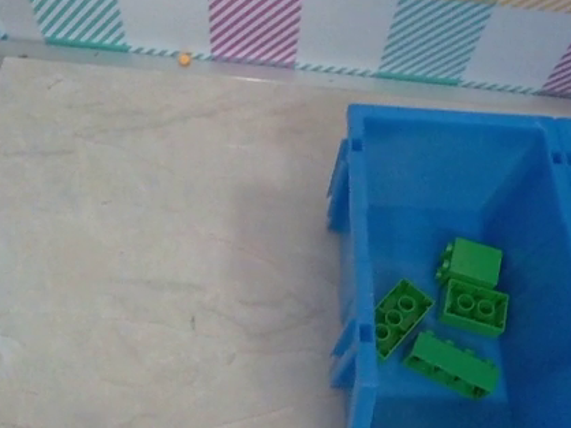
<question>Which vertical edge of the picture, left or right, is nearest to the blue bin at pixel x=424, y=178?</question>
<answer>right</answer>
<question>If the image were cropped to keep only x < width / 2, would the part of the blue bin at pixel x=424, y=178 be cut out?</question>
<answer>yes</answer>
